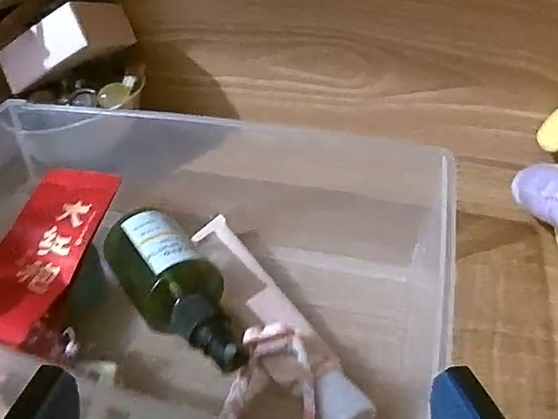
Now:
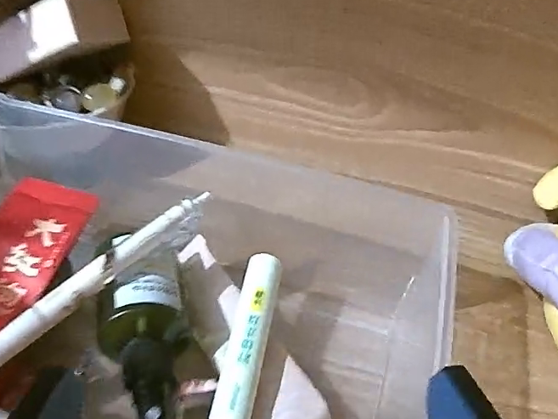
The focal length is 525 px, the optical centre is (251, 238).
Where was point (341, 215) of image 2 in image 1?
[347, 169]
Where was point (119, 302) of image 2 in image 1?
[156, 268]
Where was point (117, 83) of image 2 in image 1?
[130, 81]
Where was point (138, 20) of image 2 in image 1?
[141, 22]
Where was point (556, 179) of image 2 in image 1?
[555, 121]
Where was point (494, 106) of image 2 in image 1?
[487, 59]
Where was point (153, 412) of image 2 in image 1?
moved
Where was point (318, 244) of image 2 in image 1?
[328, 206]
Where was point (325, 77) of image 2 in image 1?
[323, 53]
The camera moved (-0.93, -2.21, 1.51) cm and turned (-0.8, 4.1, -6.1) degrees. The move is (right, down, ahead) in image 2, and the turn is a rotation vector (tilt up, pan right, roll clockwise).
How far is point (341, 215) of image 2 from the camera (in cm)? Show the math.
Same point in image 1: (347, 169)
Lens distortion: small
Without the rotation = (347, 169) rotated by (0.8, -4.1, 6.1) degrees = (316, 171)
Shift in y = 171 − 215 = -44 px
Pixels from centre = 171 − 238 = -67 px
Depth = (focal length × move down − pixels from centre × move ahead) / shift = (525 × (-2.21) − (-67) × 1.51) / (-44) = (-1160.25 − (-101.17)) / (-44) = -1059.08 / (-44) = 24.1 cm
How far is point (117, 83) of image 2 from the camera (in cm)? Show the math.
Same point in image 1: (130, 81)
Lens distortion: too large to triangulate
Depth by eye ≈ 31.0 cm
